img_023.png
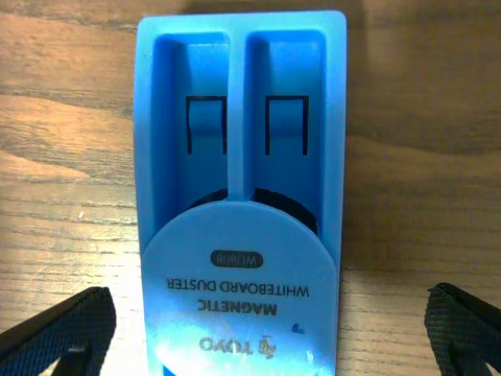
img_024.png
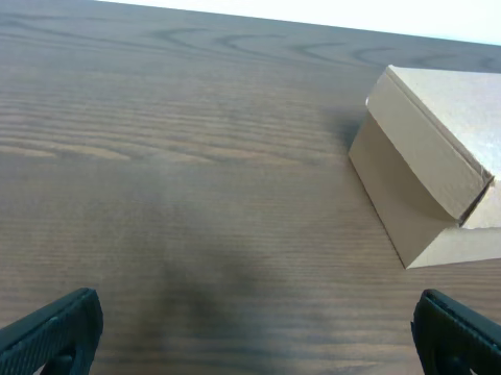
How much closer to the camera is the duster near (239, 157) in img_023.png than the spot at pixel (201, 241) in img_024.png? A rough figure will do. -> 18 centimeters
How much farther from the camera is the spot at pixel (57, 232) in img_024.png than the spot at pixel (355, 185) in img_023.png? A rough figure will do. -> 14 centimeters
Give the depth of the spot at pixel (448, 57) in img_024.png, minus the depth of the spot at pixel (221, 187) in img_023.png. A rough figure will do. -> 46 centimeters
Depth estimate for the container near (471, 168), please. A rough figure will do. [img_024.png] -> 19 centimeters
